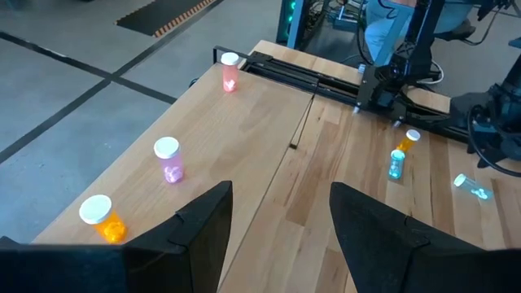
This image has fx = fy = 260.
- If the round white cap at (96, 206) were pushed sideways toward the image's middle, would it go right or left?
A: right B: left
- A: right
- Ranked by vertical place in the image, with rank 1 nearest the top edge, which of the round white cap at (96, 206) or the small pink translucent bottle at (167, 143) has the lower-numbered rank?
A: the round white cap B: the small pink translucent bottle
- B: the small pink translucent bottle
